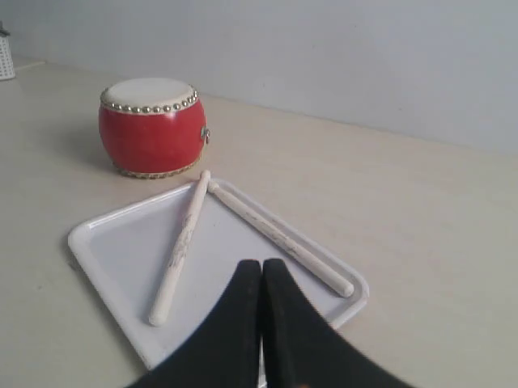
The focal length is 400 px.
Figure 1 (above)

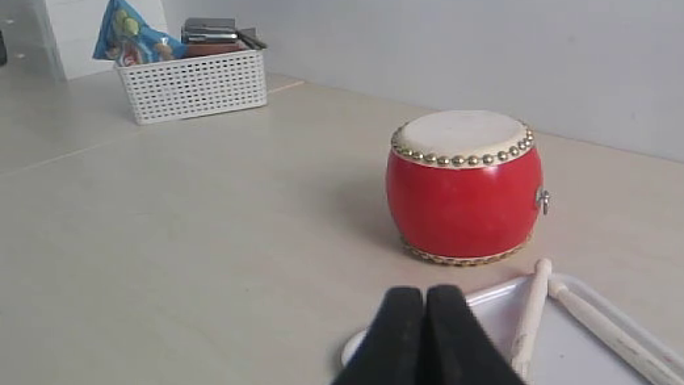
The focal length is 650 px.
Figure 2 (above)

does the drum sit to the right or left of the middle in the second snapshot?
right
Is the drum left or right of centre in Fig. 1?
left
